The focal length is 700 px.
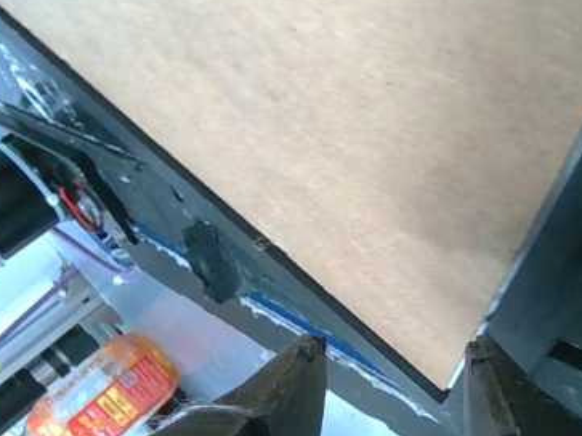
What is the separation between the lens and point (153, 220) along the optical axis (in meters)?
0.418

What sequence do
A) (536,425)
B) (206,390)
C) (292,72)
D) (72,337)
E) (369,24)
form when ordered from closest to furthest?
1. (536,425)
2. (369,24)
3. (292,72)
4. (206,390)
5. (72,337)

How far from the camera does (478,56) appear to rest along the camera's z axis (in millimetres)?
113

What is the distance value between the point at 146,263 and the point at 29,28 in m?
0.234

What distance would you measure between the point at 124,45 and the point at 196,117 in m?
0.032

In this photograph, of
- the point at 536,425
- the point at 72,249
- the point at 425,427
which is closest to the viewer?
the point at 536,425

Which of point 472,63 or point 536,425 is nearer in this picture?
point 536,425

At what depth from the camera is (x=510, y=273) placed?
5.78 inches

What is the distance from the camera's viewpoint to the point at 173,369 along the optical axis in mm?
813

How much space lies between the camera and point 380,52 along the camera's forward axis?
132mm

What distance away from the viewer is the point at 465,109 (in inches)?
4.86

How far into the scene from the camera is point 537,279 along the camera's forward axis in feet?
0.467

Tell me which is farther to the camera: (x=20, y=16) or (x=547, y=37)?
(x=20, y=16)

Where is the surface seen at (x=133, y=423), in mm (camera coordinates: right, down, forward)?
(-169, 228, 798)

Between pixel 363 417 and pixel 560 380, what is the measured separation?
182mm

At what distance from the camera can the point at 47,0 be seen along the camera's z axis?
0.256 m

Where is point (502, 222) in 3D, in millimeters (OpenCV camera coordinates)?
(43, 1, 137)

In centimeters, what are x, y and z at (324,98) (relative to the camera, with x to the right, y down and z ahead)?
(0.8, -2.6, 15.8)

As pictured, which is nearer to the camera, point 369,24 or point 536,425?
point 536,425

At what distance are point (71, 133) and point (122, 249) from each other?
0.458 feet

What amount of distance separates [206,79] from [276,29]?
4.7 centimetres

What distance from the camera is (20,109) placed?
0.474m

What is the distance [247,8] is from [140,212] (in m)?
0.281
